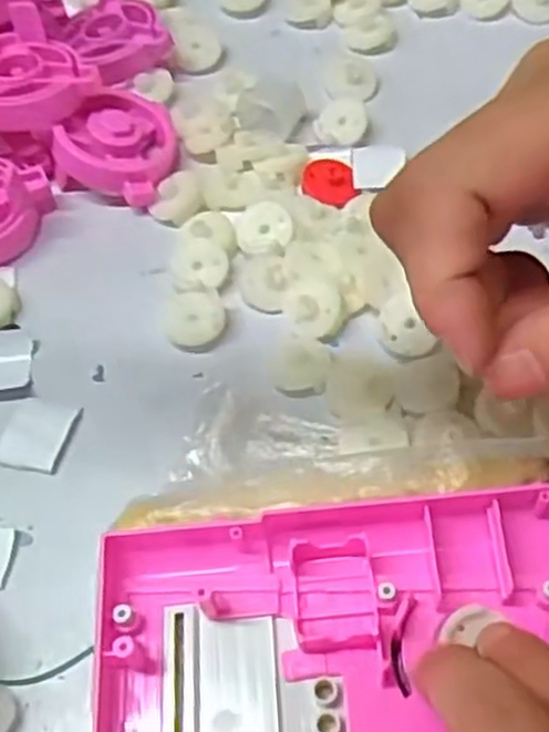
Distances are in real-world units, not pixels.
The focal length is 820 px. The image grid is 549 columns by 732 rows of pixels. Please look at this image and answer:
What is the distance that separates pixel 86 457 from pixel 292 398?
0.241 ft

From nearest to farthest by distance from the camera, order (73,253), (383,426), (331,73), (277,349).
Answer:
1. (383,426)
2. (277,349)
3. (73,253)
4. (331,73)

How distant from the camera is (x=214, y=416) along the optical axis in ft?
0.926

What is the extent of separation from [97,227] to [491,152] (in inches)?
8.35

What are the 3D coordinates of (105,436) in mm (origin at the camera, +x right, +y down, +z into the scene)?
(-58, 25, 291)

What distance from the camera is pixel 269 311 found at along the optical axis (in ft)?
1.034

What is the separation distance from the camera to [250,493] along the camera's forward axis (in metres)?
0.234

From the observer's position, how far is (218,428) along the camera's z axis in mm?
280

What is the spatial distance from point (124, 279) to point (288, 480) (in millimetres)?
130

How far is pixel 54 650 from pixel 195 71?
261mm

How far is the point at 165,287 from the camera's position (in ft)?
1.057

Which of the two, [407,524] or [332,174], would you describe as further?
[332,174]

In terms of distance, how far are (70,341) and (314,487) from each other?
0.423ft

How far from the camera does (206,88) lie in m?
0.386

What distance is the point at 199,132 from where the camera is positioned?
1.182ft

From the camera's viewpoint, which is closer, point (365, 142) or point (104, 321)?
point (104, 321)

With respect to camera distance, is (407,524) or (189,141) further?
(189,141)

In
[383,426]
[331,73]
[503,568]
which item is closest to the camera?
[503,568]

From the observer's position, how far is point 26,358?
0.308 meters

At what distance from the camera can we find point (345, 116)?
0.357 m

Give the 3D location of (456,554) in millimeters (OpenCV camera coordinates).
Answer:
(51, 53, 223)

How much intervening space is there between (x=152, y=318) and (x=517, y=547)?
0.528 ft

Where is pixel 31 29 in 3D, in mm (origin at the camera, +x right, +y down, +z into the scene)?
(-95, -133, 354)
